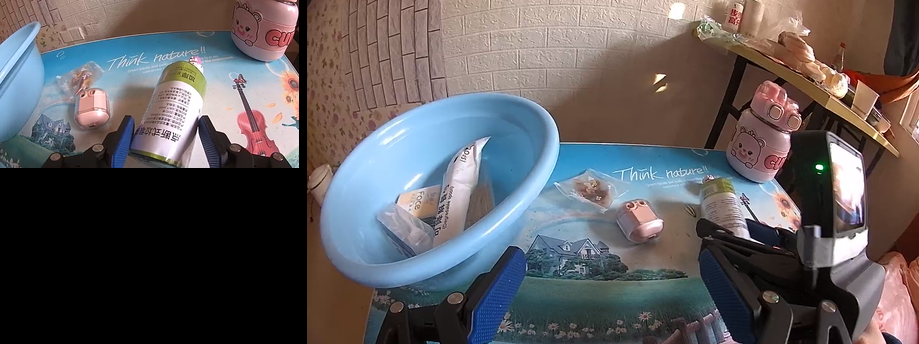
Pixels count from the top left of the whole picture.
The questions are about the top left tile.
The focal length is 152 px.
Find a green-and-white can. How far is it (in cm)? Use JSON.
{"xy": [173, 112], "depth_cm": 10.5}
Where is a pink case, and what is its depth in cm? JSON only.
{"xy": [92, 107], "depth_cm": 14.0}
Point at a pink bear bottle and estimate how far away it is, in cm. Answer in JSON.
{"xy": [265, 27], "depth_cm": 16.0}
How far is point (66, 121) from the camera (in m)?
0.159
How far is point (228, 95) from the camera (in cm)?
17.0
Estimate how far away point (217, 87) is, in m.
0.180
